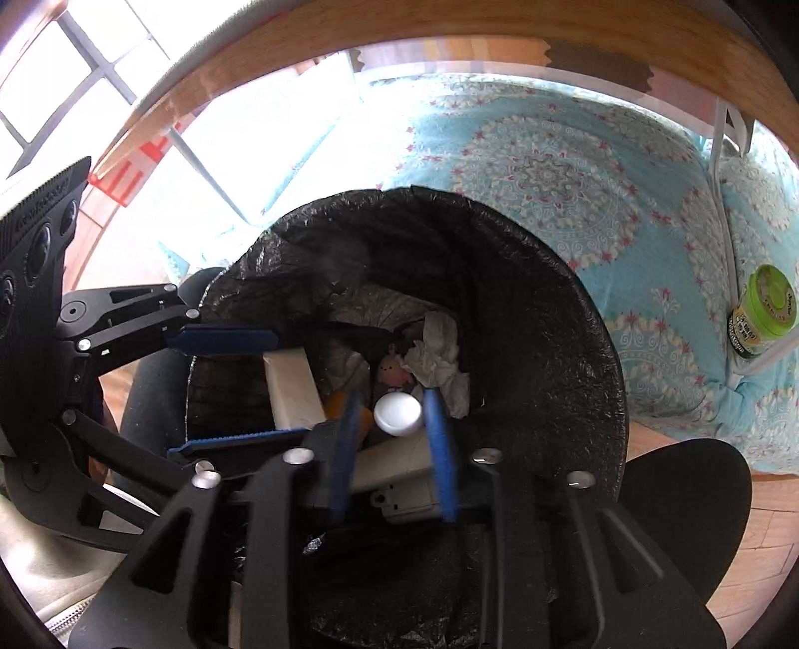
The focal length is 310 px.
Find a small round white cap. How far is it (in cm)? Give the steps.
Location: (398, 413)
Edges: (398, 391), (398, 437)
Span in pixels = 437 − 391 = 46 px
Physical span ≈ 1.9 cm
Depth = focal length × physical span / span in pixels = 310 × 1.9 / 46 = 12.8 cm
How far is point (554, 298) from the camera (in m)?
0.113
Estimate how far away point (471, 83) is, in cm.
38.8
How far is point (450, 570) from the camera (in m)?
0.138
